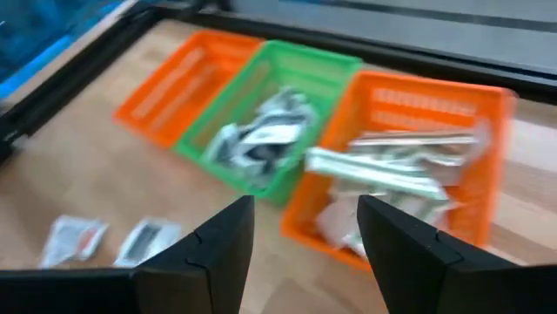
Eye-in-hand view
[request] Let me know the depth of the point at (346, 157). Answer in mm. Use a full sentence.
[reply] As far as I can tell, the point at (346, 157) is 205 mm from the camera.
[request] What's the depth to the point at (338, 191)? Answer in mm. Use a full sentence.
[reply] Measured from the camera, the point at (338, 191) is 211 mm away.
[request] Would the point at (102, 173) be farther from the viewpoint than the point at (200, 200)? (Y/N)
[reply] Y
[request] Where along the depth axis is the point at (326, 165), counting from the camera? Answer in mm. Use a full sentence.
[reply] In camera coordinates, the point at (326, 165) has a depth of 201 mm.
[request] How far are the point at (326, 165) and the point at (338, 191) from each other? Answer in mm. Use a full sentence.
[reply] The distance separating the point at (326, 165) and the point at (338, 191) is roughly 24 mm.
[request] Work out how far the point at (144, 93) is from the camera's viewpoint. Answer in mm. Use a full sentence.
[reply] The picture puts the point at (144, 93) at a depth of 328 mm.
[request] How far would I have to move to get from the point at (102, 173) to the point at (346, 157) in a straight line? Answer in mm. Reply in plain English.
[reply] Straight-line distance, the point at (102, 173) to the point at (346, 157): 309 mm.
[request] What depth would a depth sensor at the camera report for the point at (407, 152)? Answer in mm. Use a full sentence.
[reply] The point at (407, 152) lies at roughly 213 mm from the camera.
